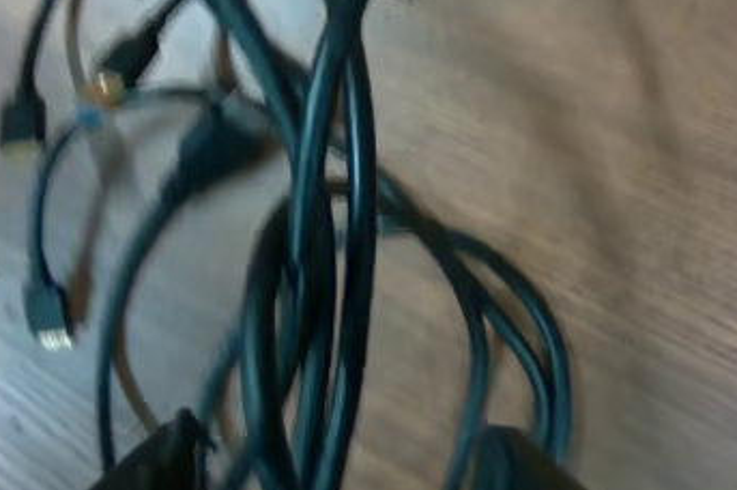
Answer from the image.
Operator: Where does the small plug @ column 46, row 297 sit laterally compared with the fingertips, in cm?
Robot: 11.7 centimeters left
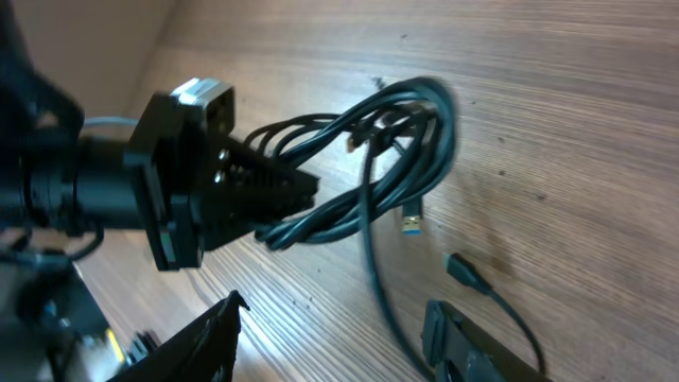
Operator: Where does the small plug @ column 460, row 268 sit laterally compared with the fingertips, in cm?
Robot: 11.3 centimeters right
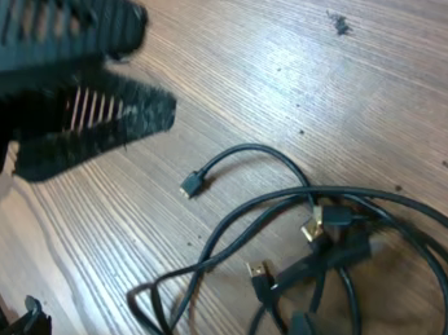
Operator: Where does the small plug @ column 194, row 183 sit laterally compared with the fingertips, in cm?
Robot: 1.7 centimeters right
